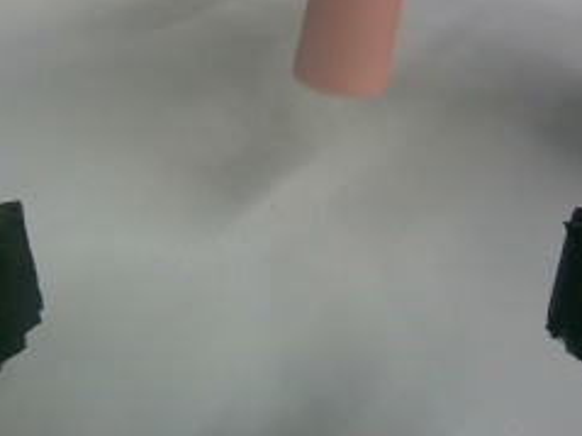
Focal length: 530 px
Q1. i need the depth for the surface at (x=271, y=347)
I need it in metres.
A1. about 0.172 m

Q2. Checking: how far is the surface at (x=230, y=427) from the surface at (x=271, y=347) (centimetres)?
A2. about 2.9 cm

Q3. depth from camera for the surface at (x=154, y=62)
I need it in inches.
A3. about 9.9 in

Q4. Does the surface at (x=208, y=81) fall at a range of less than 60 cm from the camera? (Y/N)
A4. Y

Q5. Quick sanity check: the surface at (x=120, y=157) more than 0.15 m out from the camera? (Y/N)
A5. Y

